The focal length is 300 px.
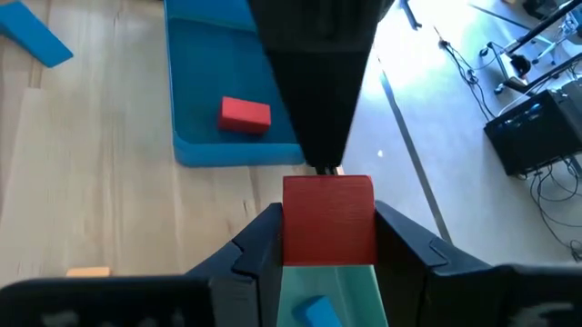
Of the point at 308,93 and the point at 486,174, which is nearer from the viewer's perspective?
the point at 308,93

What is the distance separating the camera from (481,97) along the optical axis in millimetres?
2751

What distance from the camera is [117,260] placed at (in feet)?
0.88

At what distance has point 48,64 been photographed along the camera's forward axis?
311 mm

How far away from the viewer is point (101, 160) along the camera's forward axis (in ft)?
0.97

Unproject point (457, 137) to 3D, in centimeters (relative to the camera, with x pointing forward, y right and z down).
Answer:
(225.2, 123.5, -20.7)

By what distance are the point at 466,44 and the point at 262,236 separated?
379.1cm

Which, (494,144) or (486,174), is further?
(494,144)

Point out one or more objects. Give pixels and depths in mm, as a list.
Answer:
- smooth red cube block (327, 219): 96 mm

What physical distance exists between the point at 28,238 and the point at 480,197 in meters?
2.34

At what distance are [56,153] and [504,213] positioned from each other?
250.0cm

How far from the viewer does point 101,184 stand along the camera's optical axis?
287mm

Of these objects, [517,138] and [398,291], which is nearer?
[398,291]

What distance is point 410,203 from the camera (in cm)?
170.1

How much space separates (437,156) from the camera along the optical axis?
2020mm

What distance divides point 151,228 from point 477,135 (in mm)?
2685

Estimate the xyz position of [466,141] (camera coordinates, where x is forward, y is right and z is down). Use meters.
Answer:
(2.286, 1.318, -0.182)

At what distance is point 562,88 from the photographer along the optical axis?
7.580 feet
